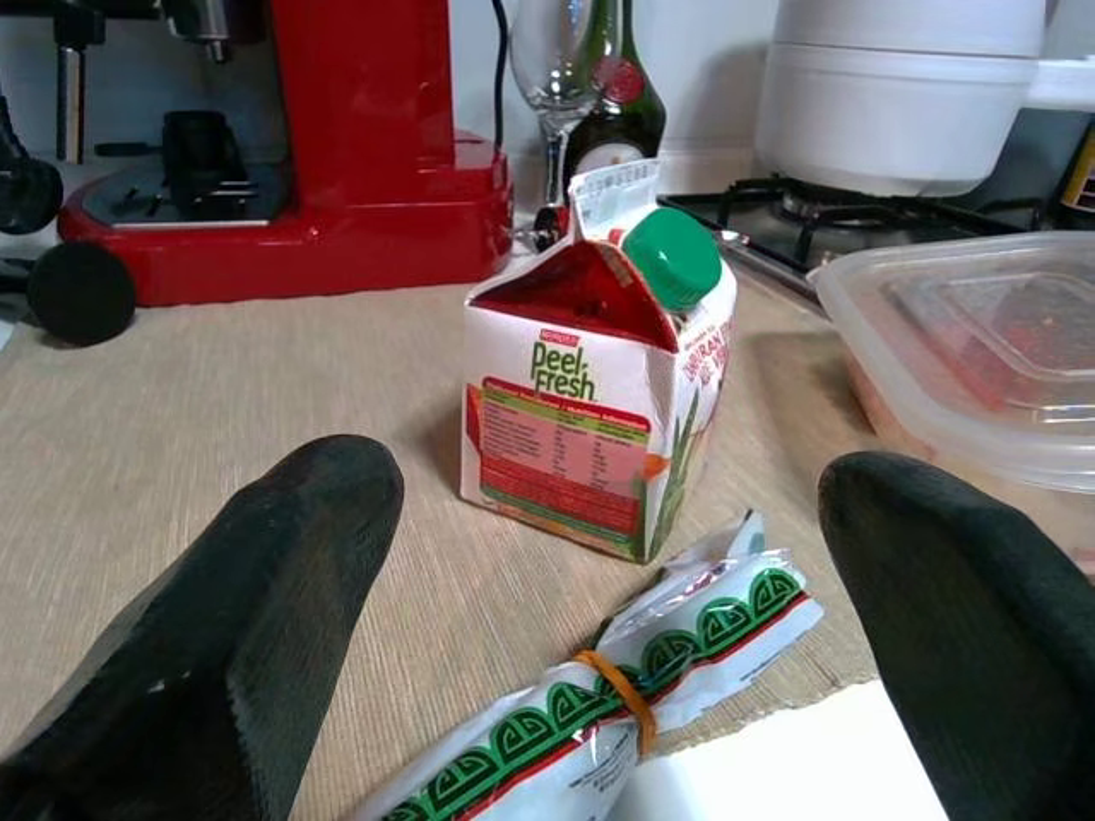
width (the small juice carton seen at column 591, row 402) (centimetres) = 8.0
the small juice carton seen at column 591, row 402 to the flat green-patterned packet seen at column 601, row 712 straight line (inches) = 3.4
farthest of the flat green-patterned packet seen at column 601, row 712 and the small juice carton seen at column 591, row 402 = small juice carton
